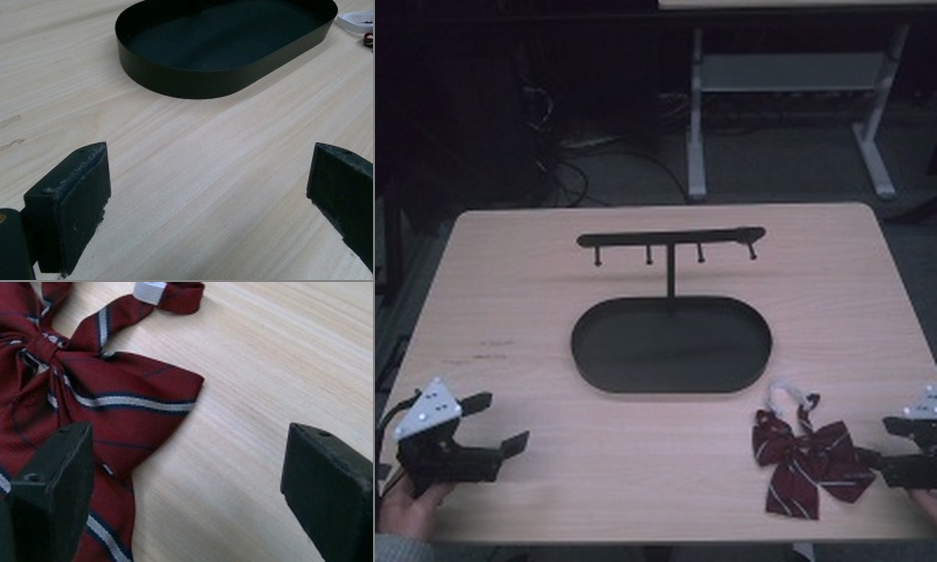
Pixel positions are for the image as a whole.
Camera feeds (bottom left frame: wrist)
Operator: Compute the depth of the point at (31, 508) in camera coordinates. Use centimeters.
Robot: about 6.2 centimeters
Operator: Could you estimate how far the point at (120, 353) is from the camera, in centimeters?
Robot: about 14.5 centimeters
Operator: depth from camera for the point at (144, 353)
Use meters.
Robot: about 0.154 meters
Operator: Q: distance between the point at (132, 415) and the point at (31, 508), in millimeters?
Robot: about 70 millimeters
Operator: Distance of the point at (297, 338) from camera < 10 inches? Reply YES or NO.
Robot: YES
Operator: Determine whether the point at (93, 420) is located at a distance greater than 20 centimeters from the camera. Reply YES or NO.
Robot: NO
